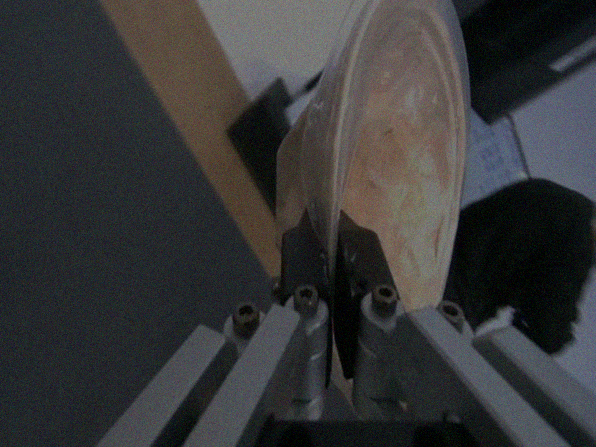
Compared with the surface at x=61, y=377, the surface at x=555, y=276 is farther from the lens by 0.794 m.
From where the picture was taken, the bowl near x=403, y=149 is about 0.183 m away.
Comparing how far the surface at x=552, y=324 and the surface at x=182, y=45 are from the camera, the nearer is the surface at x=182, y=45.
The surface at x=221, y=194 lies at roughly 0.478 m from the camera.
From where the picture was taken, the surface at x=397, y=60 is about 0.160 m away.
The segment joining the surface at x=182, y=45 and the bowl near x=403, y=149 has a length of 0.479 m.
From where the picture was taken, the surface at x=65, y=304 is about 0.247 m away.
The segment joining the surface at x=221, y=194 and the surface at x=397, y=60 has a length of 0.363 m.
